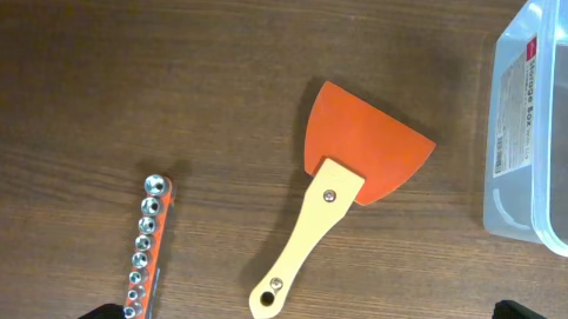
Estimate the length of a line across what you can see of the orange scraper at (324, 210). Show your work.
Real size ≈ 17.8 cm
Edges: (262, 318), (381, 112)
Size in the image = √((381 - 262)² + (318 - 112)²) = 238 px
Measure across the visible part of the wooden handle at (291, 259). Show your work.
Real size ≈ 12.8 cm
Edges: (256, 318), (346, 168)
Size in the image = √((346 - 256)² + (318 - 168)²) = 175 px
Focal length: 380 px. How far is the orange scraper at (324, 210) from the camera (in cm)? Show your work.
Distance from the camera = focal length · real size / size in the image = 380 · 17.8 / 238 = 28.4 cm
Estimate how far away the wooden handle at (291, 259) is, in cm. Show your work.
Distance from the camera = focal length · real size / size in the image = 380 · 12.8 / 175 = 27.8 cm
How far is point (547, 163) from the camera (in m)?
0.20
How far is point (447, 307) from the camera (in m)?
0.29
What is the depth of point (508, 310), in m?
0.09
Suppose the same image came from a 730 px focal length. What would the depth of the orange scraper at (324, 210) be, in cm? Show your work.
Distance from the camera = focal length · real size / size in the image = 730 · 17.8 / 238 = 54.6 cm
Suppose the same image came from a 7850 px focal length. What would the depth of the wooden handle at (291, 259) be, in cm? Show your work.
Distance from the camera = focal length · real size / size in the image = 7850 · 12.8 / 175 = 574.2 cm
